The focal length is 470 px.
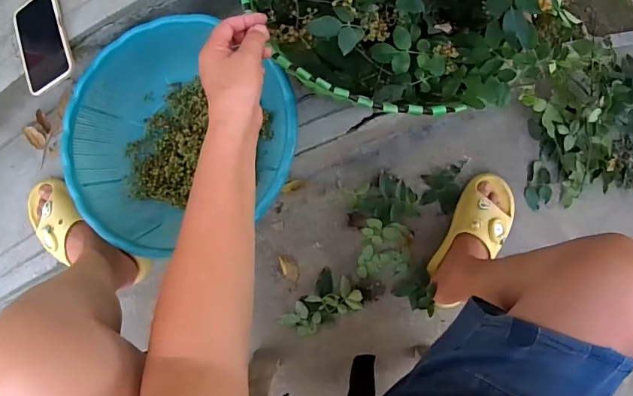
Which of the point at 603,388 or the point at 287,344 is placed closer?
the point at 603,388

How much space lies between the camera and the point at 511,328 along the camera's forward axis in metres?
0.43

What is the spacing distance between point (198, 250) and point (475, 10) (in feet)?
1.56

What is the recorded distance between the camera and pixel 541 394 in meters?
0.38

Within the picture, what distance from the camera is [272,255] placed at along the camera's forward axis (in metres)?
0.87

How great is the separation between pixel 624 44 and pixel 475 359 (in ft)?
2.65

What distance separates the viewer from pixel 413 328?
0.84 meters

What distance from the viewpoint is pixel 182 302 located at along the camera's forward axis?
358 mm

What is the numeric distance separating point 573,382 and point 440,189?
530 millimetres

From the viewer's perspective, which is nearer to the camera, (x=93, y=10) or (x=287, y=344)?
(x=93, y=10)

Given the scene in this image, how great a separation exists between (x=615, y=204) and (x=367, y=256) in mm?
536

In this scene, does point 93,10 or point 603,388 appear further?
point 93,10

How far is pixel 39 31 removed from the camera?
589mm

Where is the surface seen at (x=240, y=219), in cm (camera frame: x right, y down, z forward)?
(-6.5, 1.8, 39.5)

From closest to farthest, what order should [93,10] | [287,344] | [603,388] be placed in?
[603,388] → [93,10] → [287,344]

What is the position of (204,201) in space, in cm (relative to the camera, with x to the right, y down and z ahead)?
(-9.5, 0.2, 38.9)

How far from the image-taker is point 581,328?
36.8 cm

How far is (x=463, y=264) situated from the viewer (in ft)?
2.38

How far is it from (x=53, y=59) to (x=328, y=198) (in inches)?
21.16

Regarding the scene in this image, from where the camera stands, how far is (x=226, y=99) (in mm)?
402

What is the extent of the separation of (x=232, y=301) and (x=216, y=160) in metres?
0.12

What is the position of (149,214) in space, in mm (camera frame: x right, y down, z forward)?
(-282, 21, 758)

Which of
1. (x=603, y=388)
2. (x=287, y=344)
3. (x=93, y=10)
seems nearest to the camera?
(x=603, y=388)
